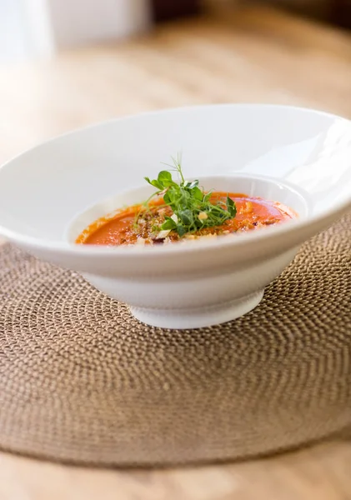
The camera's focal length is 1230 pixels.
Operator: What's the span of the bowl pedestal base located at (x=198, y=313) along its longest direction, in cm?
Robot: Somewhere around 7.3 cm.
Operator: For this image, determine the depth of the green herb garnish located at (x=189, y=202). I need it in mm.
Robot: I'd estimate 740 mm.
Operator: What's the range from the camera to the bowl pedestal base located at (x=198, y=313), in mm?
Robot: Roughly 722 mm.
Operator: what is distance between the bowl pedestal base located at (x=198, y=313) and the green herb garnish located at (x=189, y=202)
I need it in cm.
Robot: Somewhere around 6.9 cm.
